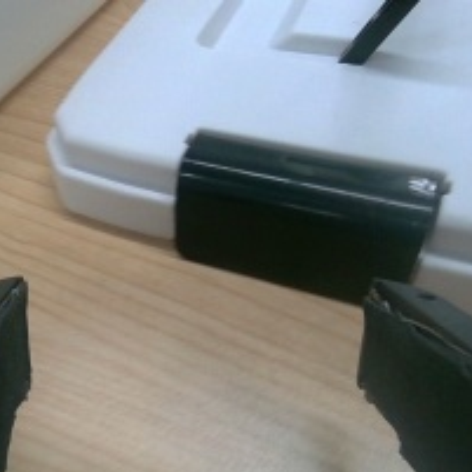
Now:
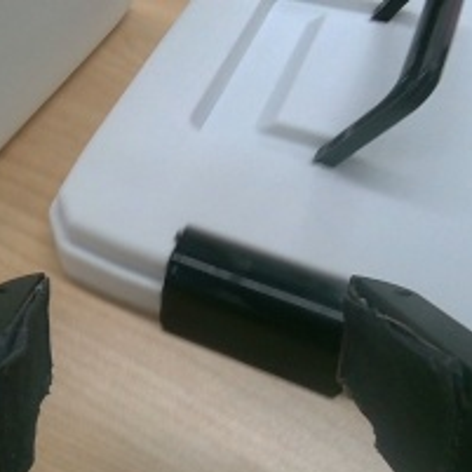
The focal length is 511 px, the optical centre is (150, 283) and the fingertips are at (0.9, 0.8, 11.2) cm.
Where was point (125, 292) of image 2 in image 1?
[133, 216]
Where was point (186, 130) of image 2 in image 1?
[194, 49]
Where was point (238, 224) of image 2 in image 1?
[257, 124]
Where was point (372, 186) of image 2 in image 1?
[409, 76]
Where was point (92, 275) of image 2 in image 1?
[95, 200]
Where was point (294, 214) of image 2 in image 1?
[321, 110]
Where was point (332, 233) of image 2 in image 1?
[367, 123]
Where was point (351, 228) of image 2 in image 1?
[390, 117]
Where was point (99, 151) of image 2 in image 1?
[99, 75]
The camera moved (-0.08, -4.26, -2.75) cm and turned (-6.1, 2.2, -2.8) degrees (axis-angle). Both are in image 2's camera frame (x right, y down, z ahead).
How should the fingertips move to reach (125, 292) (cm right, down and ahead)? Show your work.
In image 1: (133, 216)
Lens distortion: small
Without the rotation = (133, 216) rotated by (6.1, -2.2, 2.8) degrees = (117, 158)
Disparity in y = 158 - 292 = -134 px
Pixels from centre = 158 - 283 = -125 px
Depth = (focal length * move down - pixels from centre * move ahead) / disparity = (511 * (-4.26) - (-125) * (-2.75)) / (-134) = (-2176.86 - 343.75) / (-134) = -2520.61 / (-134) = 18.8 cm
Right of the camera = (x - centre x) * depth / focal length = (125 - 150) * 18.8 / 511 = -0.9 cm
Down from the camera = (y - centre y) * depth / focal length = (292 - 283) * 18.8 / 511 = 0.3 cm
Offset = (right, down, depth) - fingertips = (-0.9, 0.3, 18.8) - (0.9, 0.8, 11.2) = (-1.8, -0.5, 7.6) cm
Would closing now pinch that exact spot? no
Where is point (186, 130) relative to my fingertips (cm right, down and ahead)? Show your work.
In image 1: (194, 49)
Lens distortion: small
Without the rotation = (194, 49) rotated by (6.1, -2.2, 2.8) degrees = (190, -17)
Disparity in y = -17 - 130 = -147 px
Pixels from centre = -17 - 283 = -300 px
Depth = (focal length * move down - pixels from centre * move ahead) / disparity = (511 * (-4.26) - (-300) * (-2.75)) / (-147) = (-2176.86 - 825) / (-147) = -3001.86 / (-147) = 20.4 cm
Right of the camera = (x - centre x) * depth / focal length = (186 - 150) * 20.4 / 511 = 1.4 cm
Down from the camera = (y - centre y) * depth / focal length = (130 - 283) * 20.4 / 511 = -6.1 cm
Offset = (right, down, depth) - fingertips = (1.4, -6.1, 20.4) - (0.9, 0.8, 11.2) = (0.5, -6.9, 9.2) cm
Would closing now pinch that exact spot? no
